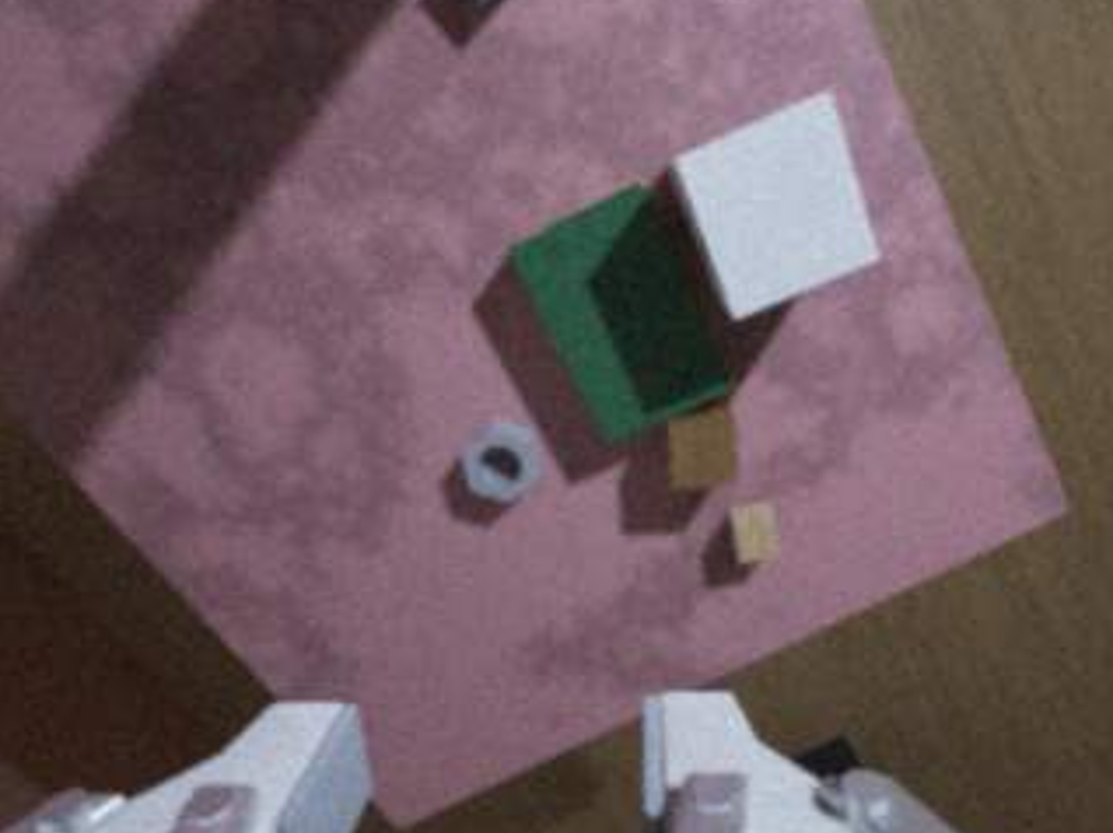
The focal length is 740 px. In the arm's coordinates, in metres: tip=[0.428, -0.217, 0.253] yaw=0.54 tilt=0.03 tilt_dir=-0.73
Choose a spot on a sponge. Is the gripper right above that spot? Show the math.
Sponge: at (621, 313)
Going straight down, the gripper lands at: (601, 317)
Error right in the image ≈ 0.010 m
Error up in the image ≈ 0.002 m
Image right, in the arm's axes = (cos(yaw), sin(yaw)) = (cos(0.54), sin(0.54)) = (0.858, 0.514)
Image up, in the arm's axes = (-sin(yaw), cos(yaw)) = (-0.514, 0.858)
Move = error right × image right + error up × image up = 0.010 × (0.858, 0.514) + 0.002 × (-0.514, 0.858) = (0.008, 0.007) m
New position = tip + move = (0.428, -0.217) + (0.008, 0.007) = (0.436, -0.210) m
Distance to move = √(0.008² + 0.007²) = 0.011 m
Lined up (within 0.02 m)? 0.011 < 0.02, so yes
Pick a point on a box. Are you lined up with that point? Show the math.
Box: at (775, 208)
Going straight down, the gripper lands at: (601, 317)
Error right in the image ≈ 0.077 m
Error up in the image ≈ 0.051 m
Image right, in the arm's axes = (cos(yaw), sin(yaw)) = (cos(0.54), sin(0.54)) = (0.858, 0.514)
Image up, in the arm's axes = (-sin(yaw), cos(yaw)) = (-0.514, 0.858)
Move = error right × image right + error up × image up = 0.077 × (0.858, 0.514) + 0.051 × (-0.514, 0.858) = (0.040, 0.083) m
New position = tip + move = (0.428, -0.217) + (0.040, 0.083) = (0.468, -0.134) m
Distance to move = √(0.040² + 0.083²) = 0.092 m
Lined up (within 0.02 m)? 0.092 ≥ 0.02, so no
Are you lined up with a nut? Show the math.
Nut: at (491, 474)
Going straight down, the gripper lands at: (601, 317)
Error right in the image ≈ -0.069 m
Error up in the image ≈ -0.092 m
Image right, in the arm's axes = (cos(yaw), sin(yaw)) = (cos(0.54), sin(0.54)) = (0.858, 0.514)
Image up, in the arm's axes = (-sin(yaw), cos(yaw)) = (-0.514, 0.858)
Move = error right × image right + error up × image up = -0.069 × (0.858, 0.514) + (-0.092) × (-0.514, 0.858) = (-0.012, -0.114) m
New position = tip + move = (0.428, -0.217) + (-0.012, -0.114) = (0.416, -0.331) m
Distance to move = √((-0.012)² + (-0.114)²) = 0.115 m
Lined up (within 0.02 m)? 0.115 ≥ 0.02, so no
